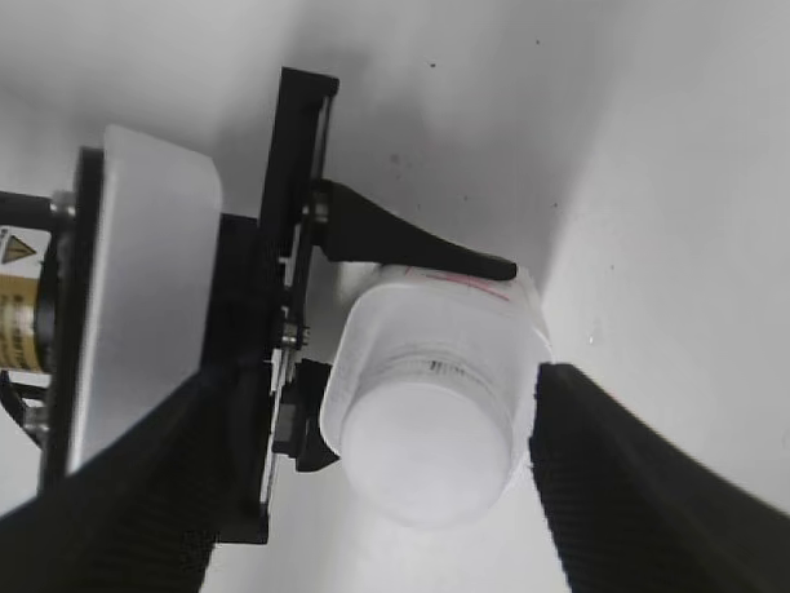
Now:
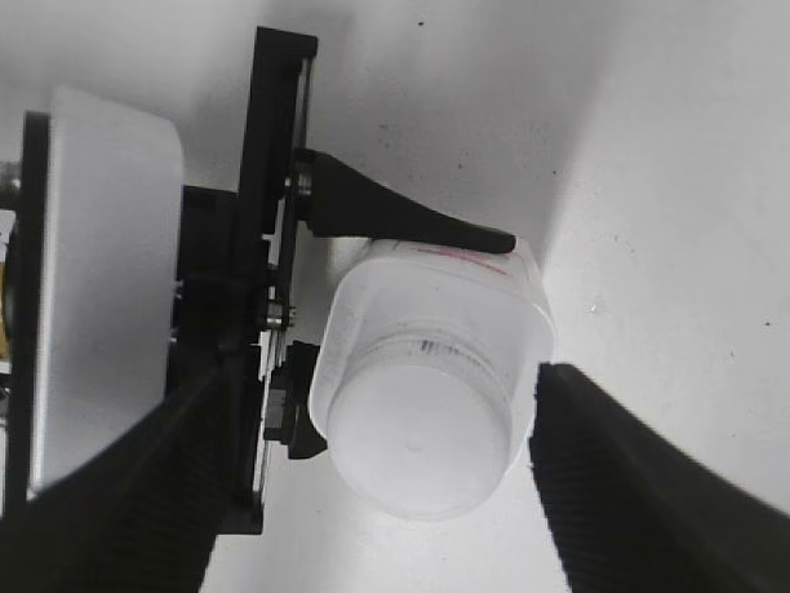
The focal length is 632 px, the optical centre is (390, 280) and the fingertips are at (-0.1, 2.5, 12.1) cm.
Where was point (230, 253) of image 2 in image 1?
[250, 274]
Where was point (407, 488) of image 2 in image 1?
[414, 498]
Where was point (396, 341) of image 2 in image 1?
[407, 361]
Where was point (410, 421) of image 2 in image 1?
[418, 435]
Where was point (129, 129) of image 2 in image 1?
[177, 165]
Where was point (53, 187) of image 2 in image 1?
[106, 216]
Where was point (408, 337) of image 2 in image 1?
[418, 358]
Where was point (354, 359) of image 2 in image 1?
[366, 377]
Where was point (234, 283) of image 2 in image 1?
[254, 302]
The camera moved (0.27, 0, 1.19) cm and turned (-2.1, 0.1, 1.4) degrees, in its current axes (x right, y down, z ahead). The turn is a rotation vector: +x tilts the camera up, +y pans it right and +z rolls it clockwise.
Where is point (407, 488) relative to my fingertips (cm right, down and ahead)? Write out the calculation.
Match in image 1: (414, 498)
Lens distortion: small, but the shift is too small to rely on once the turn is undone
Depth by eye ≈ 13.5 cm
Right of the camera = (x - centre x) · depth / focal length = (407 - 390) · 13.5 / 632 = 0.4 cm
Down from the camera = (y - centre y) · depth / focal length = (488 - 280) · 13.5 / 632 = 4.4 cm
From the fingertips = (right, down, depth) - fingertips = (0.4, 4.4, 13.5) - (-0.1, 2.5, 12.1) = (0.5, 1.9, 1.4) cm
Between the fingers? no
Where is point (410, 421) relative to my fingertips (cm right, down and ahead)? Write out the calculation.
Match in image 1: (418, 435)
Lens distortion: small, but the shift is too small to rely on once the turn is undone
Depth by eye ≈ 13.0 cm
Right of the camera = (x - centre x) · depth / focal length = (410 - 390) · 13.0 / 632 = 0.4 cm
Down from the camera = (y - centre y) · depth / focal length = (421 - 280) · 13.0 / 632 = 2.9 cm
From the fingertips = (right, down, depth) - fingertips = (0.4, 2.9, 13.0) - (-0.1, 2.5, 12.1) = (0.5, 0.4, 0.9) cm
Between the fingers? maybe
